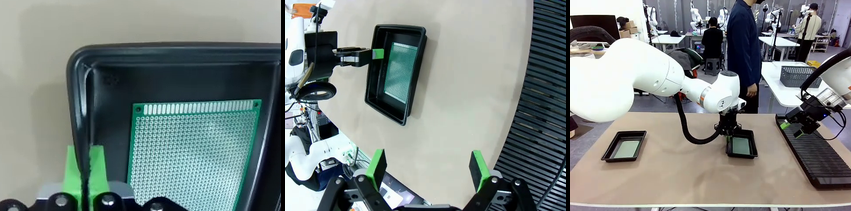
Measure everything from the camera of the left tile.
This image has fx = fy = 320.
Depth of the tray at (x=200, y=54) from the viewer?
0.139 m
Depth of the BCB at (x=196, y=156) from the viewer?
0.185 m
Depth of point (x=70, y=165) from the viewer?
0.138 m
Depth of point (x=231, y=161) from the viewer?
0.193 m
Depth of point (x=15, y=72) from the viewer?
0.146 m
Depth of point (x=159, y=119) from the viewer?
0.171 m
